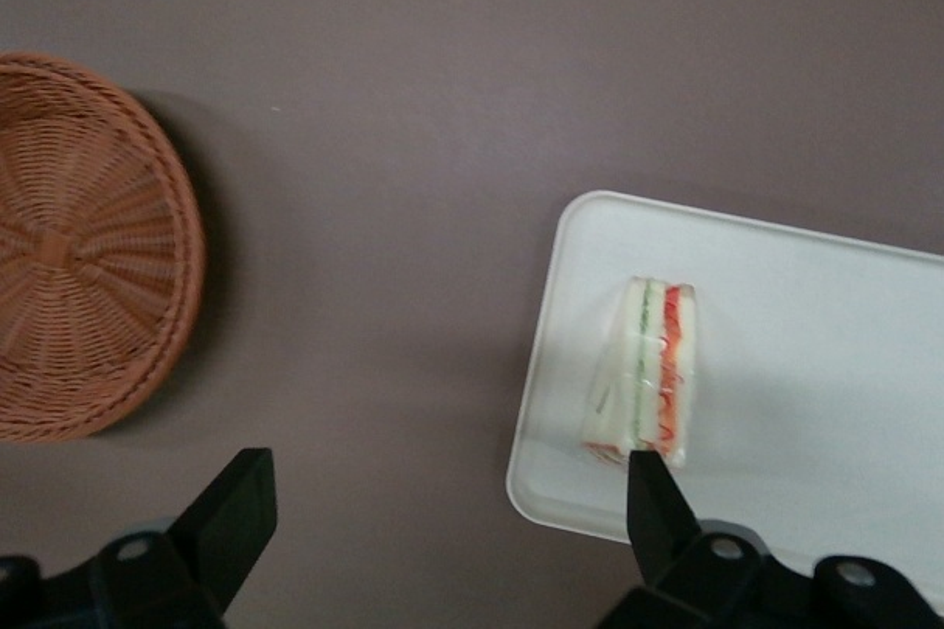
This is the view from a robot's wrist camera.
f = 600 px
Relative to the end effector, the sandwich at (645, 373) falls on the right.
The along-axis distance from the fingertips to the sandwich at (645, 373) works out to 23.1 cm.
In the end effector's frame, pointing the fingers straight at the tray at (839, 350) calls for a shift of 27.0 cm to the right and 6.0 cm down.
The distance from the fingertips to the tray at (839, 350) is 39.5 cm.
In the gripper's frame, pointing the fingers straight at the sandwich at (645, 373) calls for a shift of 11.0 cm to the right and 6.0 cm down.
